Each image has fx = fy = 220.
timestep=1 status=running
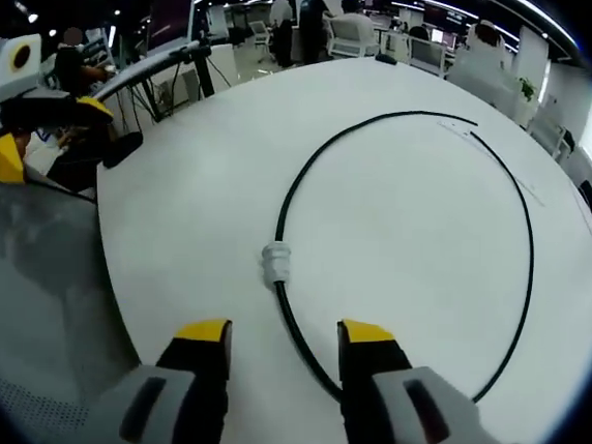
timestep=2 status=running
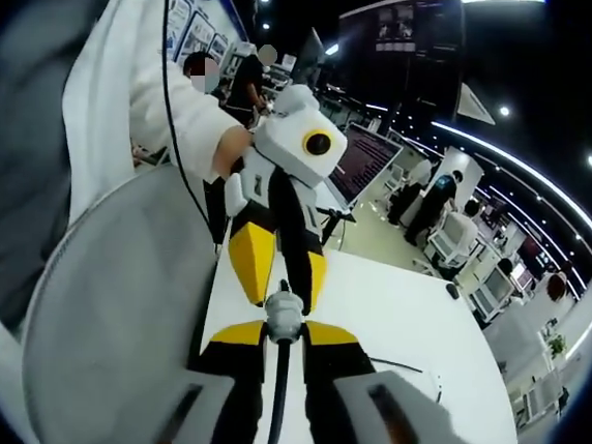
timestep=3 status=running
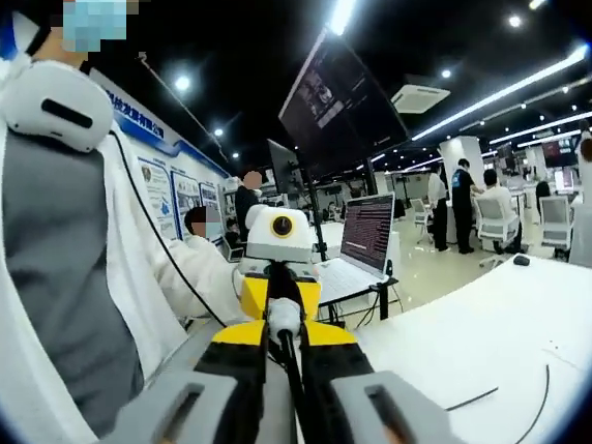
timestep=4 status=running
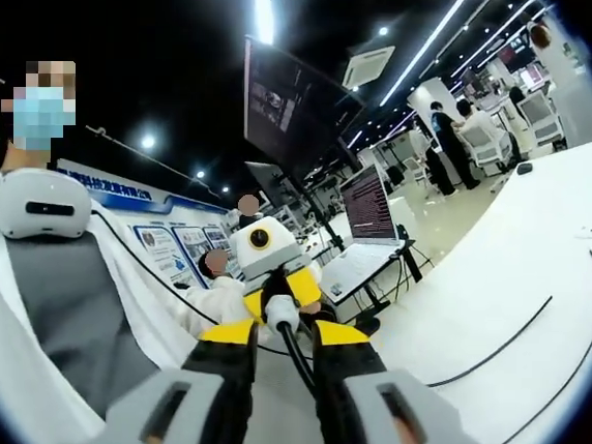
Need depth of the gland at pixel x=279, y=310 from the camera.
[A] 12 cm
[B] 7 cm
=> A
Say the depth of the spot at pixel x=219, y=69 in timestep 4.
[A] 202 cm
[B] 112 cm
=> A
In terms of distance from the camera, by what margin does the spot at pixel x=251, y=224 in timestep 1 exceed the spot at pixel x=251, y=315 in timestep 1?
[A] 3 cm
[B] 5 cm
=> B
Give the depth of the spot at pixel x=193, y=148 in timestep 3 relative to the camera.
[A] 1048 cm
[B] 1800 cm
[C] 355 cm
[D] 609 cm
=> C
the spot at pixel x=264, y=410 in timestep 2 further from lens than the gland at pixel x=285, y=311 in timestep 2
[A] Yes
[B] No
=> A
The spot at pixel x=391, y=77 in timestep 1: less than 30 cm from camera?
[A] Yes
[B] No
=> B
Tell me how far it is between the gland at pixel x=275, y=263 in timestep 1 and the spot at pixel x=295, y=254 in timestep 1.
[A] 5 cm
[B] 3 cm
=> B
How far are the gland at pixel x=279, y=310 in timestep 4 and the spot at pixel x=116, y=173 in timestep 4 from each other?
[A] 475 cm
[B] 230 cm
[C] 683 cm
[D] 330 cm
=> D
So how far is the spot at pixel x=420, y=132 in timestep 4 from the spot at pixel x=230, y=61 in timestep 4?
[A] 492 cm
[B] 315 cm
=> B
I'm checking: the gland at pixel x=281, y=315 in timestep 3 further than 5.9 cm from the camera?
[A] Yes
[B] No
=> A
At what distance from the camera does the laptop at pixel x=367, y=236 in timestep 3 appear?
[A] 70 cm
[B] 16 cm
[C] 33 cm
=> A
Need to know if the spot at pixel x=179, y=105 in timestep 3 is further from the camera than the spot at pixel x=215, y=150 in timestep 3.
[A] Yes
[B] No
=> B
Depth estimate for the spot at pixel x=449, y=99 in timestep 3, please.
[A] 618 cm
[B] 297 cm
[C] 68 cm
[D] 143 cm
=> B
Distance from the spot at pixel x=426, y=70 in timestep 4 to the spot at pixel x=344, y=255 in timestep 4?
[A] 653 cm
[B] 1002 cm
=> A
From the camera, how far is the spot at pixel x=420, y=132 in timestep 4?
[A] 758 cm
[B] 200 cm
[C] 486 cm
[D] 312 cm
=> D
